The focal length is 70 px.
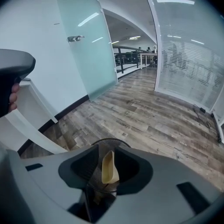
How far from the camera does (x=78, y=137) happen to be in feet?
2.25

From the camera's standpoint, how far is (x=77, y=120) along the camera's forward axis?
0.91 m

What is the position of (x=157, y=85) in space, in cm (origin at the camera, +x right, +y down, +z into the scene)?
(87.8, -49.4, 111.8)

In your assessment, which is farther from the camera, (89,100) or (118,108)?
(89,100)

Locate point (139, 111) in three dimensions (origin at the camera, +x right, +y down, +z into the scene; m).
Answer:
(0.357, -0.003, 0.849)

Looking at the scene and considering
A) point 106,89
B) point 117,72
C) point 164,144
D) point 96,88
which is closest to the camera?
point 164,144

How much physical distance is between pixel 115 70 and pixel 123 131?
149.6 cm

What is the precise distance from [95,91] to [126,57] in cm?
245.6

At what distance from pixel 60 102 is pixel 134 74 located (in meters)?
2.69

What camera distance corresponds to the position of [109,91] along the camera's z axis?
1.46 meters

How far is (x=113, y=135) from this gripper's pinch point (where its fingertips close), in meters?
0.58

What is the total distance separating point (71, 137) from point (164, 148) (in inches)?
38.12

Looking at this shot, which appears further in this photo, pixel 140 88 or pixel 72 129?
pixel 140 88

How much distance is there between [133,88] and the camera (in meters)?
1.42

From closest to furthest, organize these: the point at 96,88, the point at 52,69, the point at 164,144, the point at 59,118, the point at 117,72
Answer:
1. the point at 164,144
2. the point at 52,69
3. the point at 59,118
4. the point at 96,88
5. the point at 117,72

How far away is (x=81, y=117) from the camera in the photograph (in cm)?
93.5

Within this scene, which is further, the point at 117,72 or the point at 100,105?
the point at 117,72

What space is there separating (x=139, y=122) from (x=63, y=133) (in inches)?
38.59

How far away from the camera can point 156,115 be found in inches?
29.86

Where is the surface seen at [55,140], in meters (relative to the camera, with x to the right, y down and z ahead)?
(-0.740, 0.384, 0.667)

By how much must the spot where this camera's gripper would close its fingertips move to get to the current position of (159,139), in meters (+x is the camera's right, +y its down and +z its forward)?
(0.469, 0.194, 0.438)

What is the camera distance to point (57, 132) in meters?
0.78

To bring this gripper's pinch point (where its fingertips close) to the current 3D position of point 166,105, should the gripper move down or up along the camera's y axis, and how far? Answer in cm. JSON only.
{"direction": "up", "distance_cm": 15.9}

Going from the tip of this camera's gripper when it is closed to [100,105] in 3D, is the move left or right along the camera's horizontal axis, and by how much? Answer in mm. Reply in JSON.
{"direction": "left", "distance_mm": 166}

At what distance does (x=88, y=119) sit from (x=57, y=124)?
0.58 meters

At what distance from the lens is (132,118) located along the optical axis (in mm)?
781

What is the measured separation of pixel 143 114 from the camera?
0.80 meters
